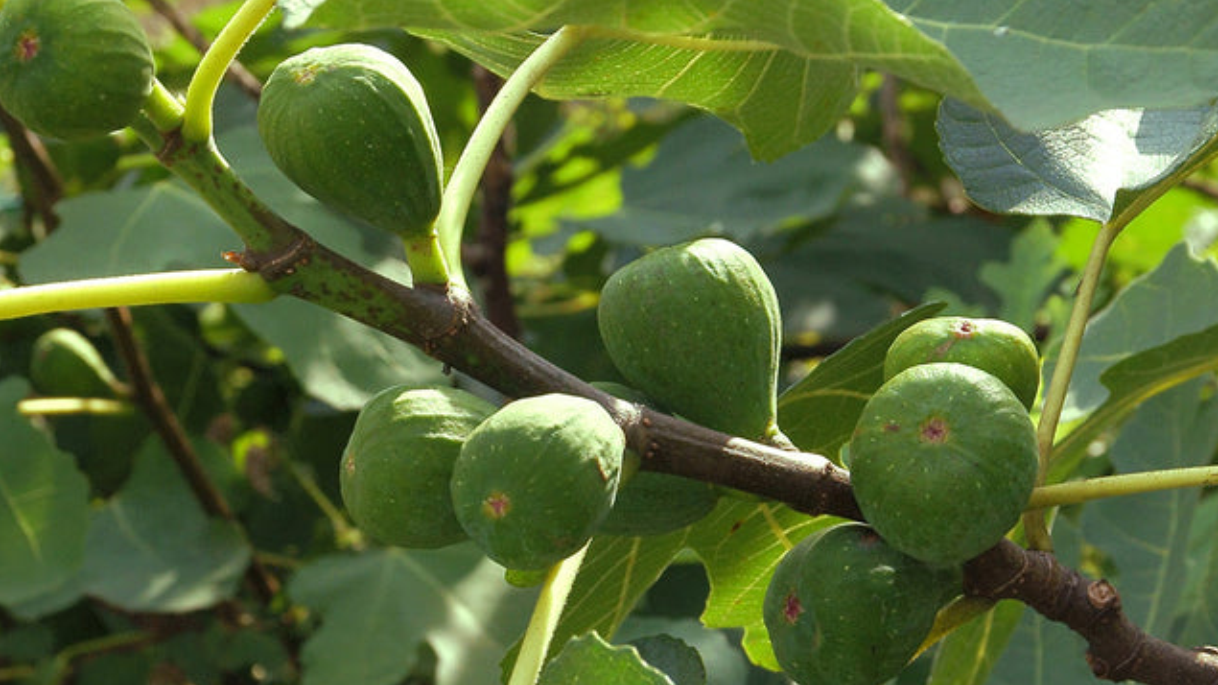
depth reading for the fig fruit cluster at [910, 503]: 50.2 cm
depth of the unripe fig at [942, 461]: 50.0 cm
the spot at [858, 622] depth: 51.3 cm
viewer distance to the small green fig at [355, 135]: 51.7 cm
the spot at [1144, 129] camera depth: 56.6 cm
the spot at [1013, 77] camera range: 46.8 cm
